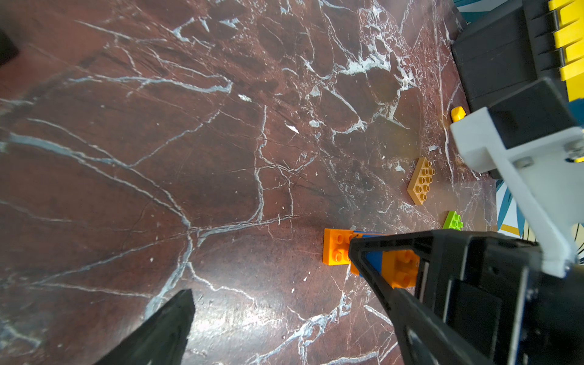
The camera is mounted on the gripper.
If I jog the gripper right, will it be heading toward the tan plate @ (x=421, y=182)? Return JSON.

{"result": true}

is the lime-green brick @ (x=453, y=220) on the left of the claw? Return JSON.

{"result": false}

